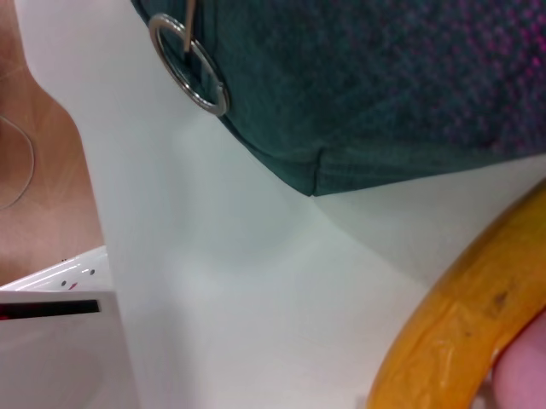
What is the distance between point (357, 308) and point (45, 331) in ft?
1.660

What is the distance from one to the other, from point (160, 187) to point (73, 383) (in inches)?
18.56

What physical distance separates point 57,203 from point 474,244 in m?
1.167

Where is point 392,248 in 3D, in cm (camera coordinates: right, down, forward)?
(5.3, 2.0, 24.1)

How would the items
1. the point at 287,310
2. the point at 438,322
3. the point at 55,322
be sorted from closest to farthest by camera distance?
the point at 438,322
the point at 287,310
the point at 55,322

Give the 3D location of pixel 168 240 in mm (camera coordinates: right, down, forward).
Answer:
(-58, 18, 271)

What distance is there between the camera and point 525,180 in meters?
0.229

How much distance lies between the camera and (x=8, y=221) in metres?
1.241

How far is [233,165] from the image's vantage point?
0.879 ft

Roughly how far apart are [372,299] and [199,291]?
0.087m

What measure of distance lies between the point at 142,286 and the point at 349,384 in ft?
0.382

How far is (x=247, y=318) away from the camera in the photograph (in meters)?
0.255

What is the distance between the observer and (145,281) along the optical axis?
0.272 meters

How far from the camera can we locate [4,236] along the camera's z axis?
1238 millimetres

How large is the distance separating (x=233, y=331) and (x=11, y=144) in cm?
121.8

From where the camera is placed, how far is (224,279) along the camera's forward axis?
0.261 metres

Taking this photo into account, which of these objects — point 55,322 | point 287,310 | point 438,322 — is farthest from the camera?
point 55,322

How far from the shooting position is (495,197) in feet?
0.762

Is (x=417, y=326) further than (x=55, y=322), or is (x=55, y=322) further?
(x=55, y=322)

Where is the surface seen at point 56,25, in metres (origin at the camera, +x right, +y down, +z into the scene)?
(-0.132, -0.108, 0.311)

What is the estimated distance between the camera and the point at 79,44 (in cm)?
30.4

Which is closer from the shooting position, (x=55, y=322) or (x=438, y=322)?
(x=438, y=322)
